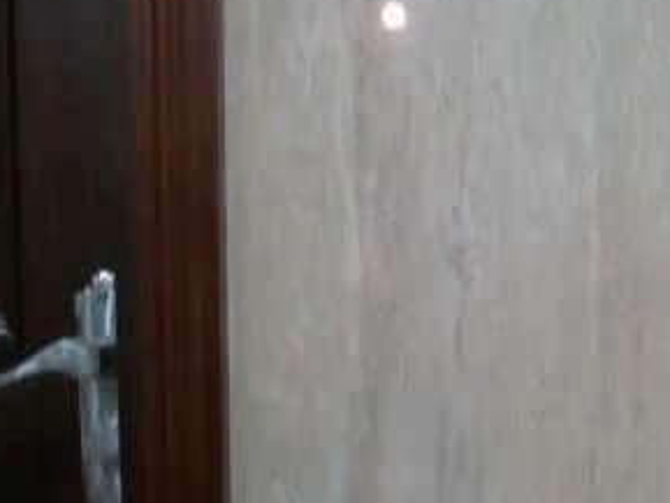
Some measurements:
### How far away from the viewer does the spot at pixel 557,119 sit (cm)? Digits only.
47.7

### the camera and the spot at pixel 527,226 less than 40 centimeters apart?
no

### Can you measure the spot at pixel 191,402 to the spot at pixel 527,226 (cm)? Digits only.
22.8

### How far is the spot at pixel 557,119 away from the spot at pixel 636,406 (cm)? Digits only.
14.9

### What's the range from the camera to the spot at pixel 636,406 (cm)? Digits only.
46.7

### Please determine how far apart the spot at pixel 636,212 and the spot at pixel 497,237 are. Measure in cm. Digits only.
9.1

